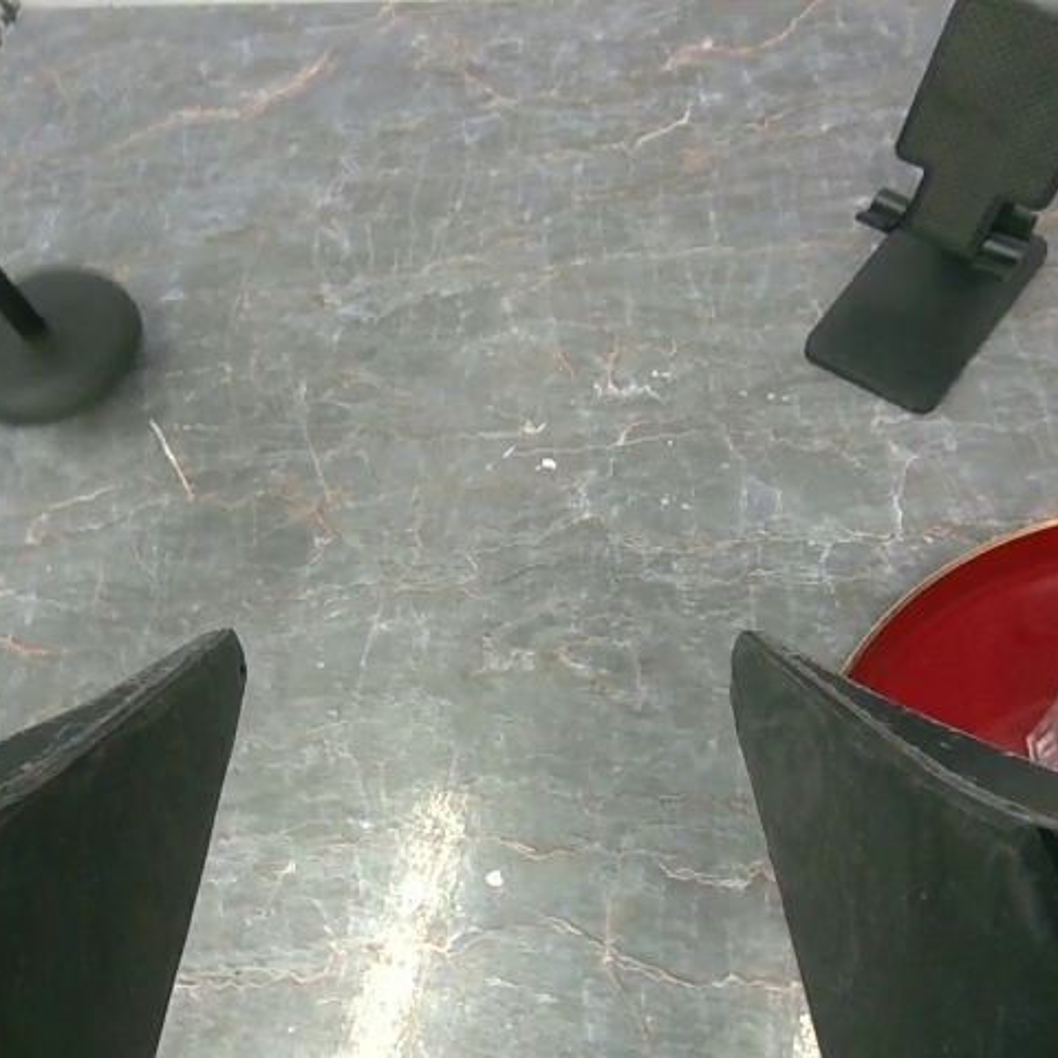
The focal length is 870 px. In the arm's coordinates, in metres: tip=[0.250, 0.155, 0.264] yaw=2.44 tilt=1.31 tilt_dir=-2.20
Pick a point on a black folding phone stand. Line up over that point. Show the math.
Black folding phone stand: at (1021, 78)
Where the gripper would land: (639, 817)
Error right in the image ≈ 0.180 m
Error up in the image ≈ 0.254 m
Image right, in the arm's axes = (cos(yaw), sin(yaw)) = (cos(2.44), sin(2.44)) = (-0.764, 0.645)
Image up, in the arm's axes = (-sin(yaw), cos(yaw)) = (-0.645, -0.764)
Move = error right · image right + error up · image up = 0.180 · (-0.764, 0.645) + 0.254 · (-0.645, -0.764) = (-0.301, -0.078) m
New position = tip + move = (0.250, 0.155) + (-0.301, -0.078) = (-0.051, 0.077) m
Length of the move = √((-0.301)² + (-0.078)²) = 0.311 m
Lined up already (within 0.02 m)? 0.311 ≥ 0.02, so no
